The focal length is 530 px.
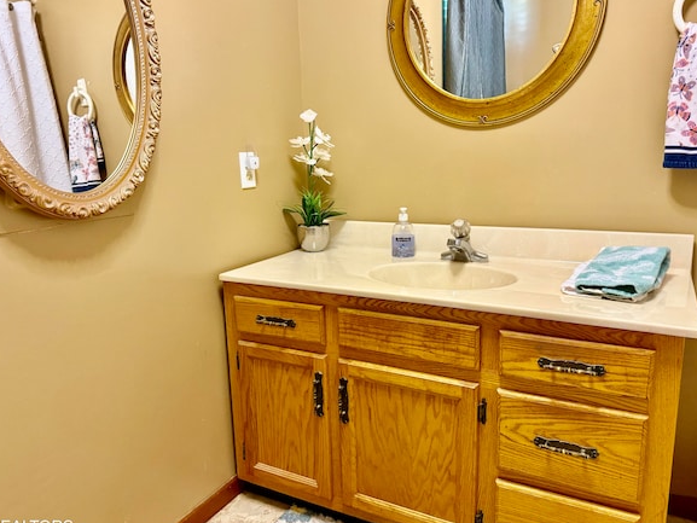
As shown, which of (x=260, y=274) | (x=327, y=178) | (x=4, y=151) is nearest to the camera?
(x=4, y=151)

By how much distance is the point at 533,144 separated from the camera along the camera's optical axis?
1.73m

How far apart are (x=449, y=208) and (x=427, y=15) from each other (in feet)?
2.17

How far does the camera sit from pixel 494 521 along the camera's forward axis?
140 centimetres

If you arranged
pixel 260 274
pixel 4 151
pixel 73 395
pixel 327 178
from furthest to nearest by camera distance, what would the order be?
1. pixel 327 178
2. pixel 260 274
3. pixel 73 395
4. pixel 4 151

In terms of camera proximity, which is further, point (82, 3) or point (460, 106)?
point (460, 106)

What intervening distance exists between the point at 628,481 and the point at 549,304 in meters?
0.43

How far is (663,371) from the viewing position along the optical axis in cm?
115

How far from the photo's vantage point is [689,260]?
1561 mm

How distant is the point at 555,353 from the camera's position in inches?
49.0

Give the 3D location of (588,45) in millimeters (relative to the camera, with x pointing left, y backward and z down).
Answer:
(-709, -1589, -639)

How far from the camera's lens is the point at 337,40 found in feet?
6.57

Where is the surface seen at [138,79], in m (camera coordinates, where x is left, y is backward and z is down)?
(0.57, -1.42, -0.49)

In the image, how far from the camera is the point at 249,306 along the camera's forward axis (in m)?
1.69

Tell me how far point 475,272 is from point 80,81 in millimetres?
1231

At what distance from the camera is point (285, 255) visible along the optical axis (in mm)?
1997

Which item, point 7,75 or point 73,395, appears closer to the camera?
point 7,75

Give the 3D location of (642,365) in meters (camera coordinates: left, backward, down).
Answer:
(-0.63, -1.16, 0.22)

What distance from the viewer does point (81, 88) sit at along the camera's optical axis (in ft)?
4.14

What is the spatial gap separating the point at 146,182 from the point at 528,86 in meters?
1.20

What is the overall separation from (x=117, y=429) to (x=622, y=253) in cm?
147

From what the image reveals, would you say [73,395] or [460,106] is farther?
[460,106]

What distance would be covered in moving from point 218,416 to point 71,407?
0.56 meters
